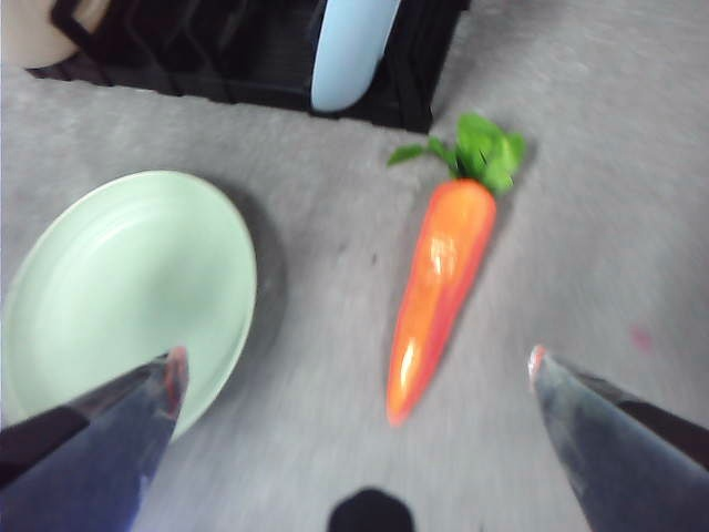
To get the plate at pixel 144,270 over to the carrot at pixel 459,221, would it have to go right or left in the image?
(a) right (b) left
a
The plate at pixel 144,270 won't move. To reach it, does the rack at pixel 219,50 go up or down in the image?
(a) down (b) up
a
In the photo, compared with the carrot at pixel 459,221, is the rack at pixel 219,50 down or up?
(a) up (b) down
a
